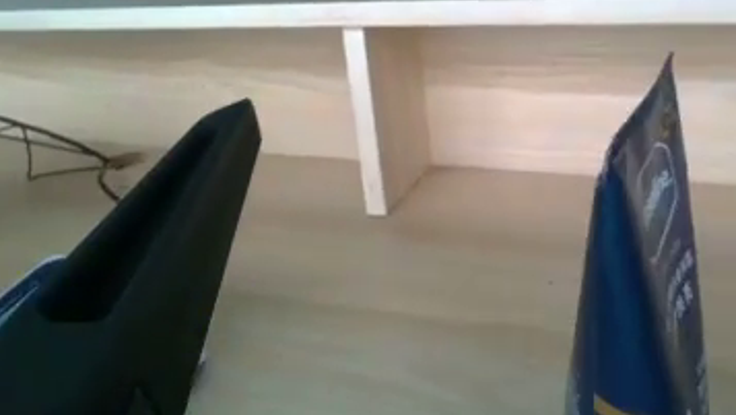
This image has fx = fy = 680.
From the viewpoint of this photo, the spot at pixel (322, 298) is 43.0 cm away.
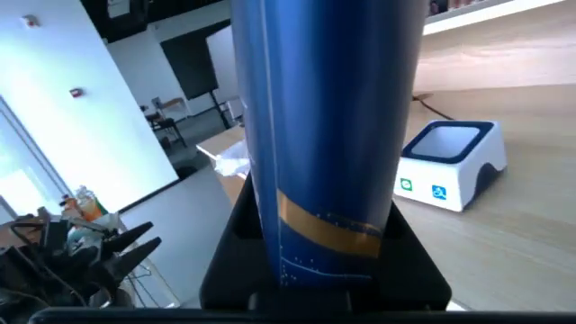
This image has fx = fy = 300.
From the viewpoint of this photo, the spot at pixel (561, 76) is 49.4 cm away.
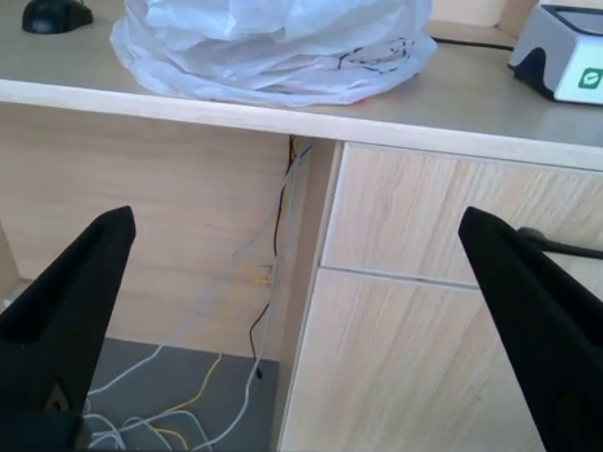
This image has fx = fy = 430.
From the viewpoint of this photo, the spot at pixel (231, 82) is 30.8 cm away.
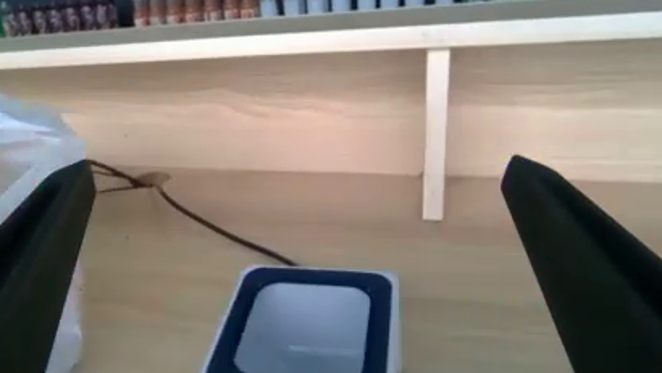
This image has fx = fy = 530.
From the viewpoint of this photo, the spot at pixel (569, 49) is 47.8 cm away.
